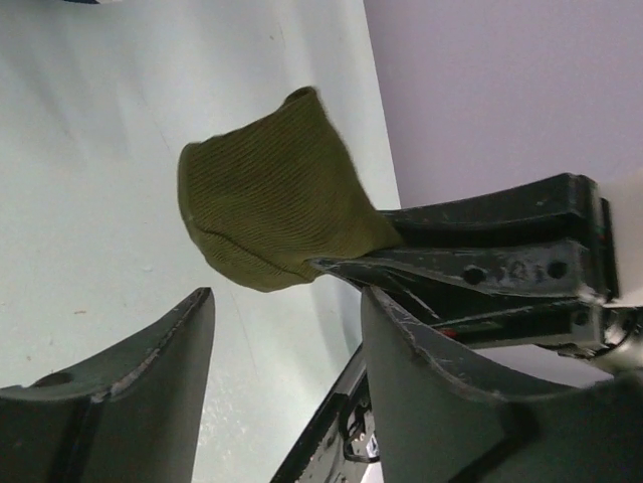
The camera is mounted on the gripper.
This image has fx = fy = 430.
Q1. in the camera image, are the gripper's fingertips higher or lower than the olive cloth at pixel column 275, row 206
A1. lower

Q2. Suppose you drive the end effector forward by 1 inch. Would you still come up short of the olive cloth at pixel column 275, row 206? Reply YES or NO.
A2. YES

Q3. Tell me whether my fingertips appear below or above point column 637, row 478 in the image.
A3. above

